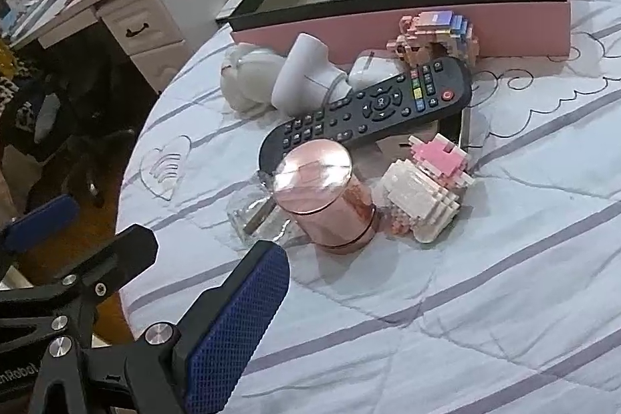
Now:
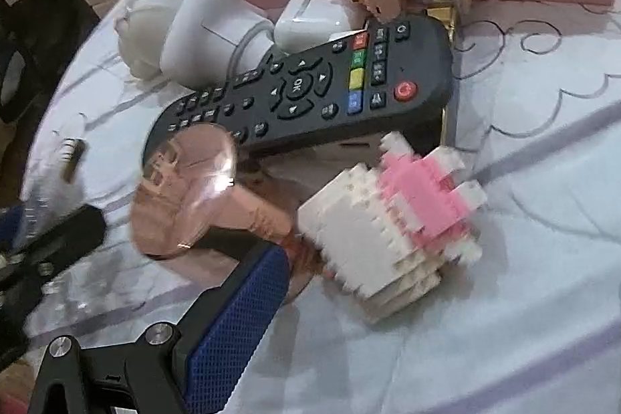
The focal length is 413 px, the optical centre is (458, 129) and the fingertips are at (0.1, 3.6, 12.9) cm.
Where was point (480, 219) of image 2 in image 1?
[482, 182]
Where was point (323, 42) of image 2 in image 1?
[387, 79]
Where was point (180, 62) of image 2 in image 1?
[288, 98]
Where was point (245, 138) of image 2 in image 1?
[351, 136]
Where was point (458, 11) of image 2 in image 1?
[468, 64]
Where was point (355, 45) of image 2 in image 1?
[412, 76]
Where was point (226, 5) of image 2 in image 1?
[319, 62]
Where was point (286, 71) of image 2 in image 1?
[369, 95]
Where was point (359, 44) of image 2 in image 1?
[414, 76]
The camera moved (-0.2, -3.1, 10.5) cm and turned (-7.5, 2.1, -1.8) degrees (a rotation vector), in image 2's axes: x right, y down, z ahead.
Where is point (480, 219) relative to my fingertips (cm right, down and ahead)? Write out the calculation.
In image 1: (482, 182)
Lens distortion: small
With the camera's turn undone = (482, 182) rotated by (7.5, -2.1, 1.8) degrees = (466, 128)
Disparity in y = 128 - 219 = -91 px
Pixels from centre = 128 - 129 = -1 px
Depth = (focal length * move down - pixels from centre * move ahead) / disparity = (413 * (-3.1) - (-1) * 10.5) / (-91) = (-1280.3 - (-10.5)) / (-91) = -1269.8 / (-91) = 14.0 cm
Right of the camera = (x - centre x) * depth / focal length = (480 - 458) * 14.0 / 413 = 0.7 cm
Down from the camera = (y - centre y) * depth / focal length = (219 - 129) * 14.0 / 413 = 3.1 cm
Offset = (right, down, depth) - fingertips = (0.7, 3.1, 14.0) - (0.1, 3.6, 12.9) = (0.6, -0.5, 1.1) cm
Between the fingers? maybe
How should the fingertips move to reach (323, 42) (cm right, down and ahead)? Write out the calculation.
In image 1: (387, 79)
Lens distortion: too large to triangulate
Depth by eye: about 17.4 cm
Right of the camera: about -6.0 cm
Down from the camera: about -3.9 cm
Offset = (right, down, depth) - fingertips = (-6.0, -3.9, 17.4) - (0.1, 3.6, 12.9) = (-6.1, -7.5, 4.5) cm
Between the fingers? no
